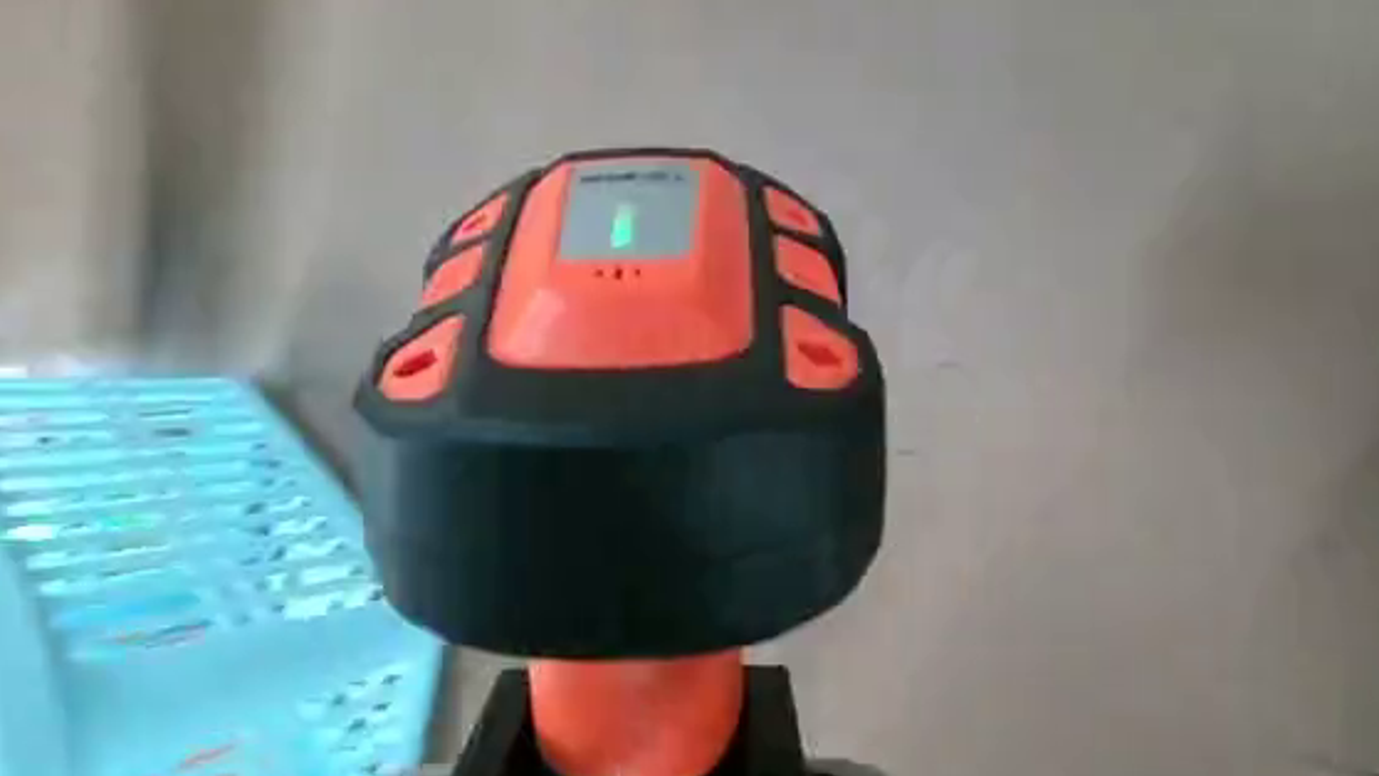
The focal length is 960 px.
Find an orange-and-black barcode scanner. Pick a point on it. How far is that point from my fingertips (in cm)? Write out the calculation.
Where the fingertips would meet: at (650, 707), depth ≈ 15.6 cm
Orange-and-black barcode scanner: at (626, 406), depth ≈ 11.0 cm
Forward = object depth - fingertip depth = 11.0 - 15.6 = -4.6 cm
Right of the fingertips ≈ 0.0 cm
Down from the fingertips ≈ -5.1 cm
Straight-line distance = √(forward² + right² + down²) = √((-4.6)² + 0.0² + (-5.1)²) = 6.9 cm
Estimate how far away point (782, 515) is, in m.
0.112
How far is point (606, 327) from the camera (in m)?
0.120
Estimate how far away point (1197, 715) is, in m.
0.218
